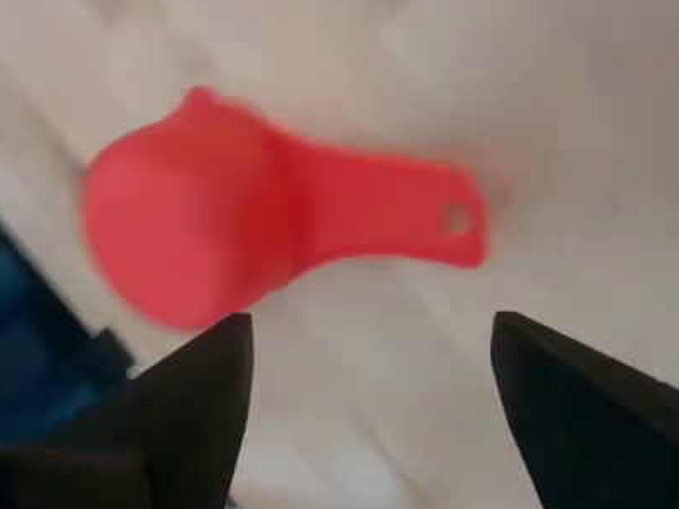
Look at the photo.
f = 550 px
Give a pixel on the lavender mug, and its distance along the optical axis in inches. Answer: No lavender mug in view, so I can't say.
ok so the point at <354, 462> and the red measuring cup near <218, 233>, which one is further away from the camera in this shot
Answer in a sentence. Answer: The point at <354, 462> is the farther one.
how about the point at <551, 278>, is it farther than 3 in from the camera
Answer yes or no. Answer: yes
